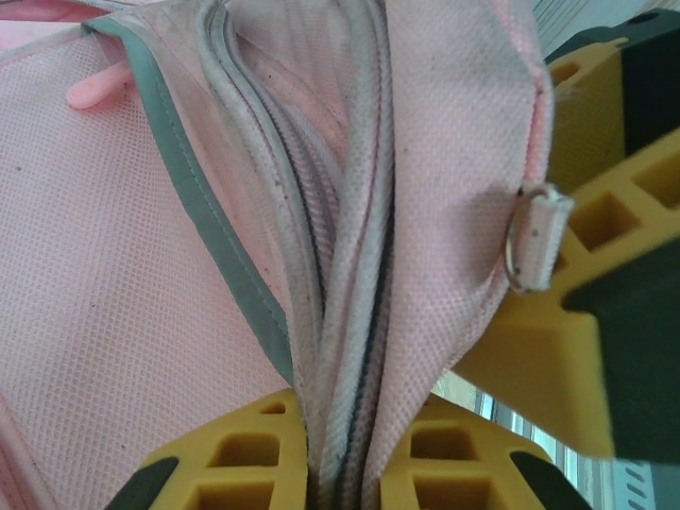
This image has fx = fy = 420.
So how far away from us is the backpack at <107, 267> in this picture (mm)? 159
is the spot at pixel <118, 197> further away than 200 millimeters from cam No.
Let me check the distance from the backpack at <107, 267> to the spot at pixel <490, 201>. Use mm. 148
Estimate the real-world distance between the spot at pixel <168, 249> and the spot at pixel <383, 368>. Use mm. 126
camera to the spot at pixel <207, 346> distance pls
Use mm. 150
